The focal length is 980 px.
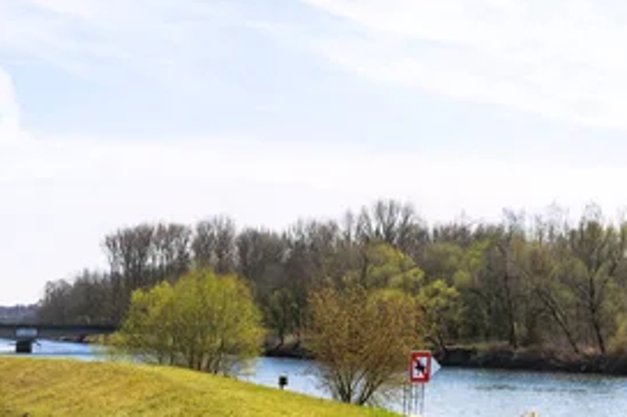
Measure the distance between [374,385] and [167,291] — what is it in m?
19.0

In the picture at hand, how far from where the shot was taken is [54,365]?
44.6 meters

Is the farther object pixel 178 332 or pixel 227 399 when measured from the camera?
pixel 178 332

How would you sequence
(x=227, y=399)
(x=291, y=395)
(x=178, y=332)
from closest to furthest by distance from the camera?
(x=227, y=399)
(x=291, y=395)
(x=178, y=332)

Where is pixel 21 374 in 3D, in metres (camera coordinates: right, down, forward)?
(-12.94, 7.37, 43.57)

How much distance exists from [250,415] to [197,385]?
25.3 feet

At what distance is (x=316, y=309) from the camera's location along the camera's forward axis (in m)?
44.1

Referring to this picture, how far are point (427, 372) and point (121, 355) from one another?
27.4 m

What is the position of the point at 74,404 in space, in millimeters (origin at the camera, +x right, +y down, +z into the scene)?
(-8122, 6674, 33474)

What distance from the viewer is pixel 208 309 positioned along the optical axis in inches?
2181

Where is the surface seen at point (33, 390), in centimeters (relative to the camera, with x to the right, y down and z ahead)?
(-1127, 733, 3952)

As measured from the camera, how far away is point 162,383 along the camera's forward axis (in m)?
32.1

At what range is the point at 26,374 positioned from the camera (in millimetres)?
43258

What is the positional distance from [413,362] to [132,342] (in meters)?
24.0

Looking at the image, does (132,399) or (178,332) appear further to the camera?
(178,332)

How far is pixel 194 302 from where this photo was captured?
182 feet

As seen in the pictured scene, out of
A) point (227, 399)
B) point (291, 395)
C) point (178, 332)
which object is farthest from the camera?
point (178, 332)

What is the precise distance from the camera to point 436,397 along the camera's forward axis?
206 feet

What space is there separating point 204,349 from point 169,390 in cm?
2483

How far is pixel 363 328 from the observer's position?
4215cm

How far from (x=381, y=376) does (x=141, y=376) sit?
12.0 metres

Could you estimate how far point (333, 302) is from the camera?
144 feet
